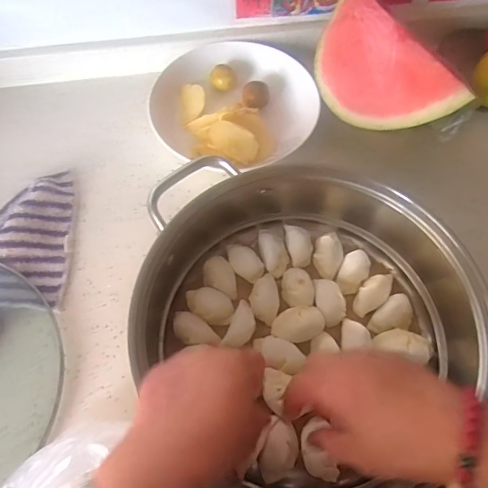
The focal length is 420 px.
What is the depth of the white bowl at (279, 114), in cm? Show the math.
Opposite edges: (147, 103), (320, 103)
Actual size: about 20.8 cm
Size in the image = 320 - 147 = 173 px
Depth = focal length * actual size / size in the image = 420 * 20.8 / 173 = 50.5 cm
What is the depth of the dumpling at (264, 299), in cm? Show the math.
Opposite edges: (261, 277), (270, 326)
Actual size: about 4.8 cm
Size in the image = sqrt((270 - 261)^2 + (326 - 277)^2) = 50 px
Depth = focal length * actual size / size in the image = 420 * 4.8 / 50 = 40.3 cm
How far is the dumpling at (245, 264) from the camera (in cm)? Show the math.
Opposite edges: (230, 244), (257, 279)
Actual size: about 4.5 cm
Size in the image = sqrt((257 - 230)^2 + (279 - 244)^2) = 44 px
Depth = focal length * actual size / size in the image = 420 * 4.5 / 44 = 43.0 cm
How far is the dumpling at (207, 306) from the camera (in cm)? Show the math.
Opposite edges: (186, 292), (229, 321)
Actual size: about 5.0 cm
Size in the image = sqrt((229 - 186)^2 + (321 - 292)^2) = 52 px
Depth = focal length * actual size / size in the image = 420 * 5.0 / 52 = 40.4 cm
